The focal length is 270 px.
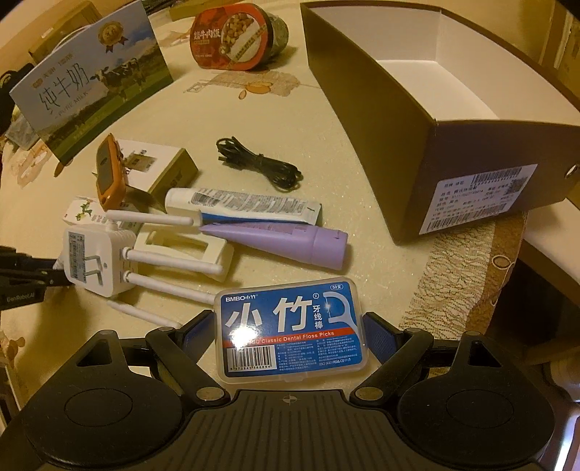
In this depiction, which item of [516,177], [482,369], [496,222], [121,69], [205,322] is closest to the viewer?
[482,369]

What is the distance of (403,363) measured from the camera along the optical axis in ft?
0.230

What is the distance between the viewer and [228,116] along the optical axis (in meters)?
0.326

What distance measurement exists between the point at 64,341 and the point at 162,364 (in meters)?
0.254

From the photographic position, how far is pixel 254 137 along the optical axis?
0.296m

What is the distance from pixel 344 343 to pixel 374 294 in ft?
0.264

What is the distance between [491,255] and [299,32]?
603 mm

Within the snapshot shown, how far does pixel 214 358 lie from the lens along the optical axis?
16.8 centimetres

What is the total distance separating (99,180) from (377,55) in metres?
0.450

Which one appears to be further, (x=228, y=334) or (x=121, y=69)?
(x=121, y=69)

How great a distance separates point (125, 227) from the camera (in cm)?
21.8

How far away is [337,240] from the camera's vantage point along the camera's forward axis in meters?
0.188

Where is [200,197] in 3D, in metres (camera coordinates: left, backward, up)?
(0.077, -0.227, 0.047)

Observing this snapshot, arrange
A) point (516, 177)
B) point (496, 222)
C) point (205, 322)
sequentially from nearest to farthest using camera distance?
point (205, 322), point (516, 177), point (496, 222)

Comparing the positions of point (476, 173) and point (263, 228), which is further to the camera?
point (263, 228)

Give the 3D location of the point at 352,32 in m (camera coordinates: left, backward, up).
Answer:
(-0.101, -0.316, 0.343)

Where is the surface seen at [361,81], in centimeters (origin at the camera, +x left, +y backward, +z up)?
(-5.6, -17.4, 13.0)

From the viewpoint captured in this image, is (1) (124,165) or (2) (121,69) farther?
(2) (121,69)

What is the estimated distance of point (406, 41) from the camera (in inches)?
12.79

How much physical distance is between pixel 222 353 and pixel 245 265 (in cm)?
10.4

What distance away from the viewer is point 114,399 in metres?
0.047

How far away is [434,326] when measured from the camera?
0.556ft

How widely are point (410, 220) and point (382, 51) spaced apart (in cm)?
36.3
